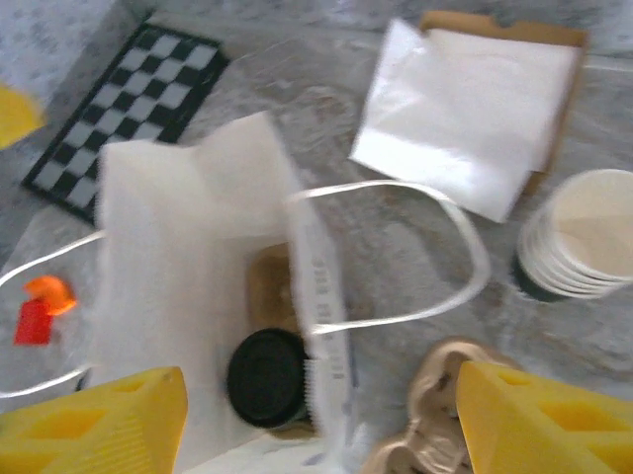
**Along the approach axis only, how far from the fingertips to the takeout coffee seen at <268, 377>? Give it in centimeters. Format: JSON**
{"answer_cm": 18.9}

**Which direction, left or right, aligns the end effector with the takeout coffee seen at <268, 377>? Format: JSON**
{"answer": "left"}

